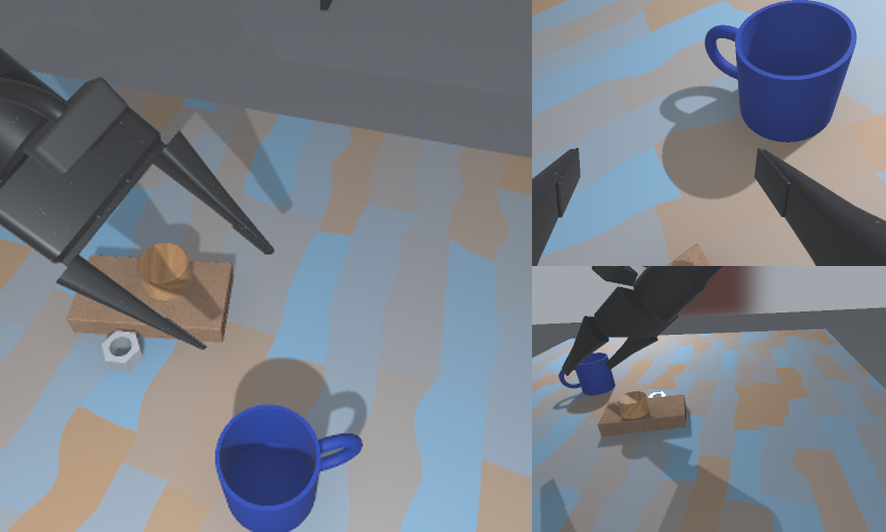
distance the mug located at (787, 52) and the surface at (615, 79)
Round it.

0.17 metres.

Say how far the surface at (832, 23) is from the surface at (617, 68). Round it.

0.21 metres.

How far away from the viewer does the mug located at (787, 52) sit? Round it.

0.28 metres.

At what distance from the camera does the surface at (615, 79) appear? Round it.

0.33 metres.

